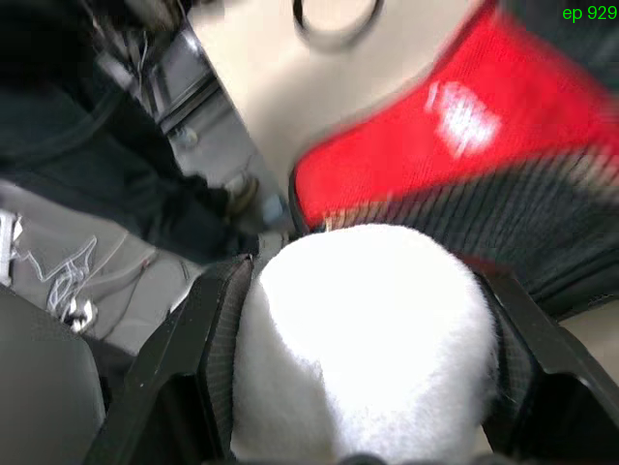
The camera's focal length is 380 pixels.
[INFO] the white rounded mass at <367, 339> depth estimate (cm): 6.9
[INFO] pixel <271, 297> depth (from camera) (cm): 7.8
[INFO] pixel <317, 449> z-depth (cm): 6.7
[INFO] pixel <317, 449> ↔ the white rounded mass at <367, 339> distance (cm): 2.1
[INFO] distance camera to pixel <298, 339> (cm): 7.2
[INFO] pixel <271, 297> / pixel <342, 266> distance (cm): 1.6
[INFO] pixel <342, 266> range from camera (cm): 8.0
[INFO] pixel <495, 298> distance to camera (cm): 7.3
